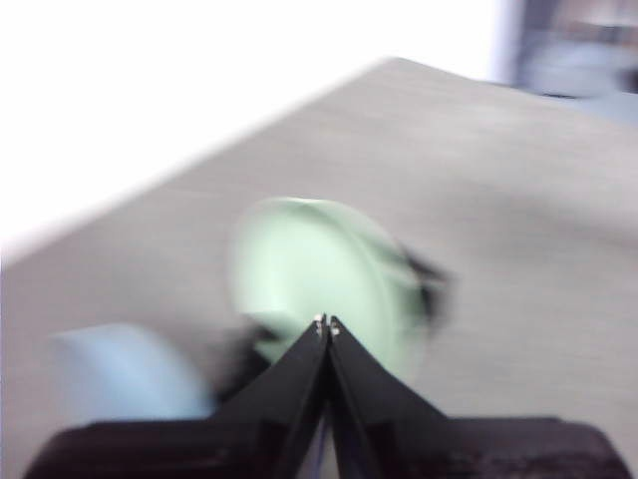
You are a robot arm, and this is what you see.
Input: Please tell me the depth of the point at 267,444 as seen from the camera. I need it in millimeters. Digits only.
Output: 61
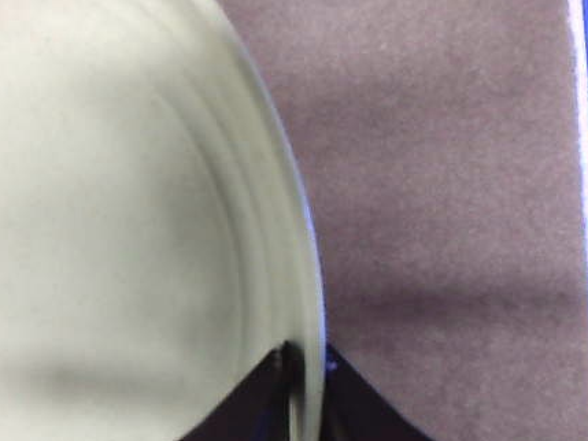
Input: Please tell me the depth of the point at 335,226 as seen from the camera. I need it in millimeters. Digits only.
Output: 268
